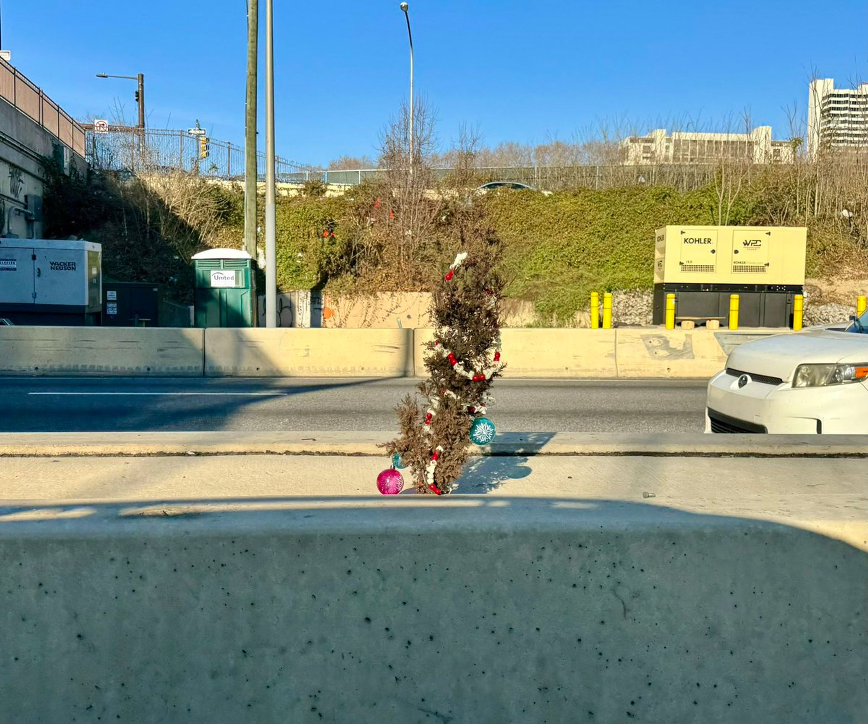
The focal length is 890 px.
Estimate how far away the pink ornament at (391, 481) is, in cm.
407.0
